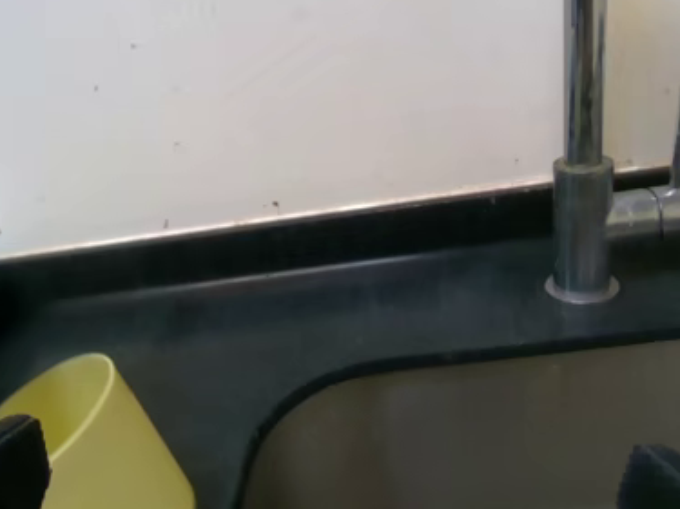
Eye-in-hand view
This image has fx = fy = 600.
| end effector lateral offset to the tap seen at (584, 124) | 14.6 cm to the right |
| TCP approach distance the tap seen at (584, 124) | 28.3 cm |
